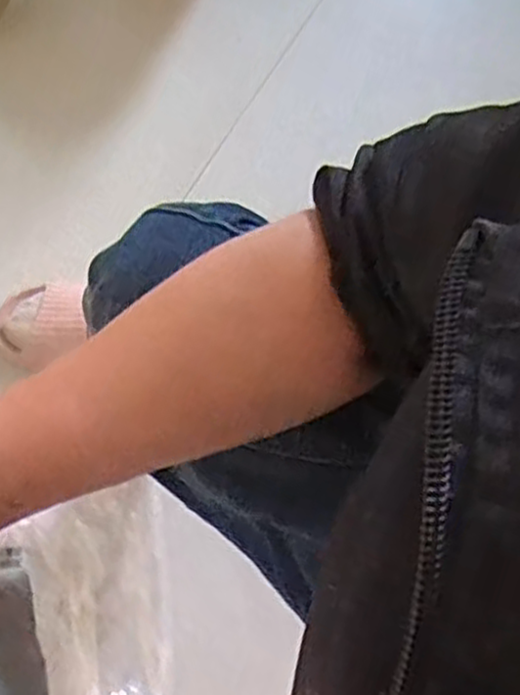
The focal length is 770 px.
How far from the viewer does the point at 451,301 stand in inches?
6.10

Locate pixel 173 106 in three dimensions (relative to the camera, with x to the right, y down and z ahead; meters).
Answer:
(-0.107, -0.299, 0.924)

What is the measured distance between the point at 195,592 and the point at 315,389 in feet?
1.595

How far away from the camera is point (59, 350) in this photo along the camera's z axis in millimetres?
786

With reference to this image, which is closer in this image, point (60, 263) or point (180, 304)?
point (180, 304)

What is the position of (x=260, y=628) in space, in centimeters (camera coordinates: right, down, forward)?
(-0.2, 26.2, 75.4)

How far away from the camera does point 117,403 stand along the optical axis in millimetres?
316

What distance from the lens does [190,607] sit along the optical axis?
754mm

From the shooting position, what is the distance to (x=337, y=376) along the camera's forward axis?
0.326 metres

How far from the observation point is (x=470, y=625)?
19.3 cm

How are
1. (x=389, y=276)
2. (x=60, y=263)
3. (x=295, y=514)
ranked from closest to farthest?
(x=389, y=276), (x=295, y=514), (x=60, y=263)

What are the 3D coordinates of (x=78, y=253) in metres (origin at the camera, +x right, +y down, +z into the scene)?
(-0.214, -0.112, 0.884)

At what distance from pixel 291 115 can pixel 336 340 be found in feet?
2.593

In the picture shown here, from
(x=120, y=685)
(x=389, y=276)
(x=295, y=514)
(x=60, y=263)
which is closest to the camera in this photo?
(x=389, y=276)

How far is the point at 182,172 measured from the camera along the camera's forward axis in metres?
0.952

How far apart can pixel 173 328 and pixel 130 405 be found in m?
0.037

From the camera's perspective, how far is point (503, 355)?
0.148 m

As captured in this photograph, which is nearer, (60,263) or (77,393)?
(77,393)

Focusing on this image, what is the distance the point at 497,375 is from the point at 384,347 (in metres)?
0.166

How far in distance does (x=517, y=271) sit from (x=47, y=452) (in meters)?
0.221

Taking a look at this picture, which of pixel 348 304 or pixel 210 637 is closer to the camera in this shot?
pixel 348 304

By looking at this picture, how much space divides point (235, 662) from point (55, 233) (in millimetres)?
503

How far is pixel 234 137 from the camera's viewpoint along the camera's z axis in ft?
3.234
